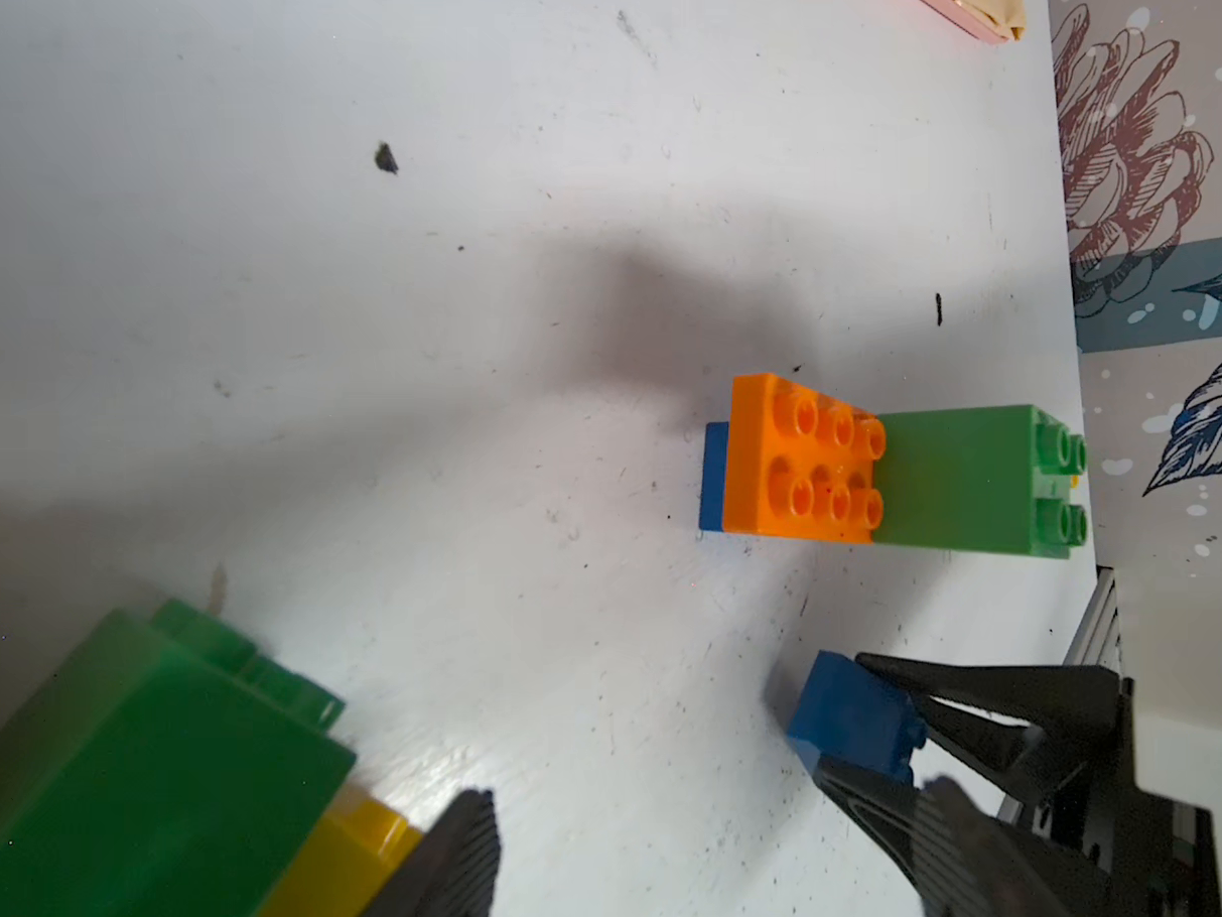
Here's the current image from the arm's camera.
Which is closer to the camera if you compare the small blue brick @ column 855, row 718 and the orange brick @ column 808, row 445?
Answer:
That's the orange brick.
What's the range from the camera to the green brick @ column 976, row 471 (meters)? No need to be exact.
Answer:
It's about 0.16m away.
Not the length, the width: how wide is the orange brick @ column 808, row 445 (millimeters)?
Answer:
Just about 30mm.
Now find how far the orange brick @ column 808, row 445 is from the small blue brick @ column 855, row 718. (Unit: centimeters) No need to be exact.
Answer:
Approximately 12cm.
